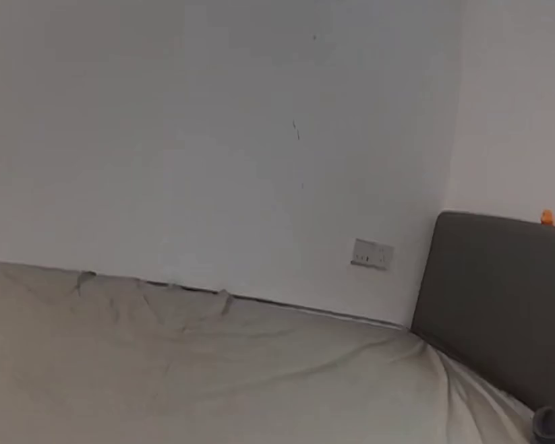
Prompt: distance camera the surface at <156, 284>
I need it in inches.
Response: 51.5

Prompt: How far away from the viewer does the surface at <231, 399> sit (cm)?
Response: 61.3

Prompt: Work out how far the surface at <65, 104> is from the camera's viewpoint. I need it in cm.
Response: 122.7

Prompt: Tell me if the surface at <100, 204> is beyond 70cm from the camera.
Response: yep

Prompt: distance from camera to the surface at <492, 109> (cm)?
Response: 136.8

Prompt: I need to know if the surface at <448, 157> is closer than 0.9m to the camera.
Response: nope

